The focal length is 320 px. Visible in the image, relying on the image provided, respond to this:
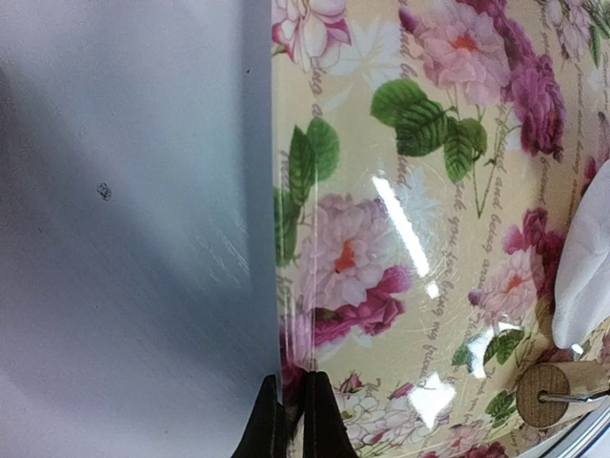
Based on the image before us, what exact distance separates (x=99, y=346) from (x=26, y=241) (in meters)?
0.040

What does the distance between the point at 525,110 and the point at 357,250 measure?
7.3cm

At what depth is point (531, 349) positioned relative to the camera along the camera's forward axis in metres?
0.111

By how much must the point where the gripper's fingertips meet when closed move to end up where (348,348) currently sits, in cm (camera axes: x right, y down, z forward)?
(1.6, -1.3, 0.1)

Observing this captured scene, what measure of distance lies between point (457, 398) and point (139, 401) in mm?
124

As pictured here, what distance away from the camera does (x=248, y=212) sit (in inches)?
3.21

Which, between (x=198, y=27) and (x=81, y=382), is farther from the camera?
(x=81, y=382)

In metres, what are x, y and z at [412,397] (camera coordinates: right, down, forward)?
(0.044, 0.066, 0.106)

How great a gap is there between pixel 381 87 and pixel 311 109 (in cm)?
2.0

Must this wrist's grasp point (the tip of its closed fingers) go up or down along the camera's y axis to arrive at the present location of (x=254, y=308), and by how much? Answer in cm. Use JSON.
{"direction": "up", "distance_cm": 2.8}

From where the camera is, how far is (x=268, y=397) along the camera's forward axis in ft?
0.249

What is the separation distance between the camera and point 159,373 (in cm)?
9.1

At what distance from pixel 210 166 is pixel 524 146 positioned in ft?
0.318

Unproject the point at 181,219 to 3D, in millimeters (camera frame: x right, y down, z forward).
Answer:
(-30, -1, 80)

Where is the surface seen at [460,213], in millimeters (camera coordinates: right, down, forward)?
(49, -3, 89)

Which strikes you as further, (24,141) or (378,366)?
(378,366)

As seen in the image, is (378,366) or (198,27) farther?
(378,366)

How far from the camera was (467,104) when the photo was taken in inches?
3.17

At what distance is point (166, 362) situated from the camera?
0.295 ft

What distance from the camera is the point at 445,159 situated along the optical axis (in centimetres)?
8.4

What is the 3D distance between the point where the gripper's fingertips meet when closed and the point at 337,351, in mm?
17

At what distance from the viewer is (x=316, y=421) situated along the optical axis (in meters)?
0.067

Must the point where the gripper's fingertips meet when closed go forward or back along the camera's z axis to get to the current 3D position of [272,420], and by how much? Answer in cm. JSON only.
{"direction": "back", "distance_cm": 2.7}

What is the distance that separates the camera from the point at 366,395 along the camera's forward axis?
0.101 meters

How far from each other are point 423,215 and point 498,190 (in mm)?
29
